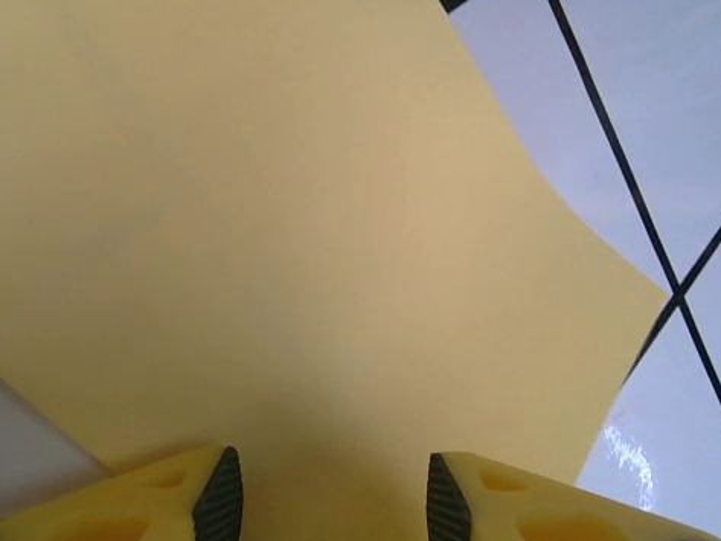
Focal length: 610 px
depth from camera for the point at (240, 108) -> 3.8 in
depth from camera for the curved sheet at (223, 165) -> 3.7 in
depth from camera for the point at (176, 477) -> 3.2 in
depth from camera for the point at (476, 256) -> 5.0 in
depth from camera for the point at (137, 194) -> 3.4 in
